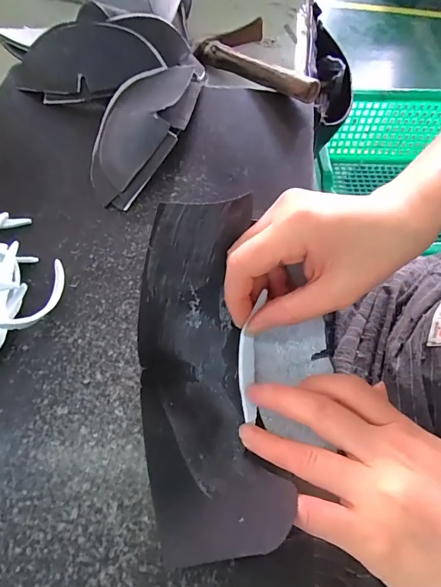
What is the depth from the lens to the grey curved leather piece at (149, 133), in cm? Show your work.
Opposite edges: (189, 64), (103, 205)
Actual size across the view ≈ 14.0 cm
Size in pixels = sqrt((189 - 103)^2 + (205 - 64)^2) = 165 px
Focal length ≈ 390 px
Distance from the camera = focal length * actual size / size in pixels = 390 * 14.0 / 165 = 33.1 cm
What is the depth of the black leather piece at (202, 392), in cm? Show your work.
Opposite edges: (178, 204), (233, 559)
Actual size across the view ≈ 20.7 cm
Size in pixels = sqrt((233 - 178)^2 + (559 - 204)^2) = 359 px
Distance from the camera = focal length * actual size / size in pixels = 390 * 20.7 / 359 = 22.5 cm
